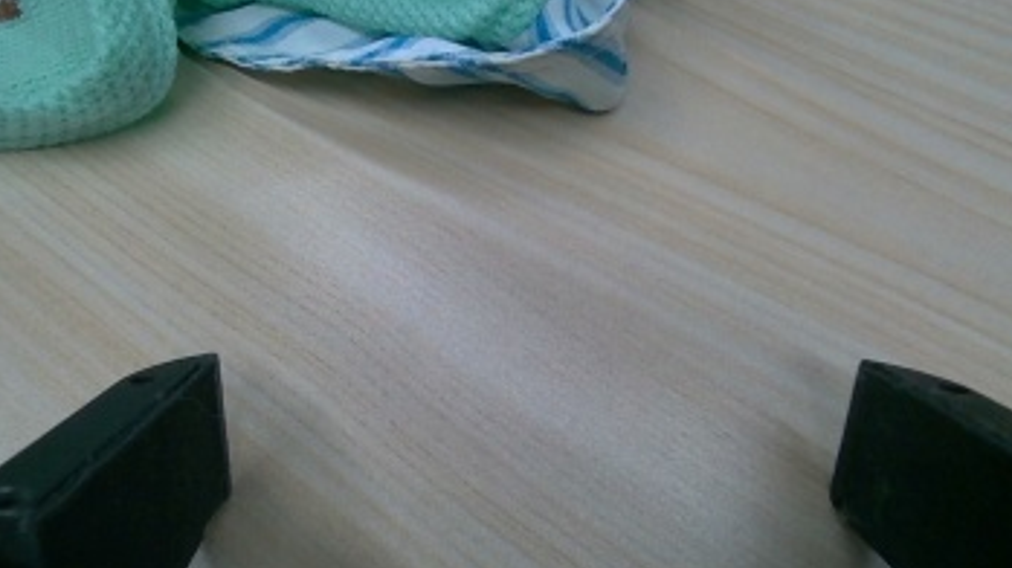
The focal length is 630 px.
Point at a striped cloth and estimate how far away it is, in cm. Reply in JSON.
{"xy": [563, 62], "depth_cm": 12.0}
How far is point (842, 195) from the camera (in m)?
0.12
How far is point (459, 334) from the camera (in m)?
0.11
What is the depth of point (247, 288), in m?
0.11
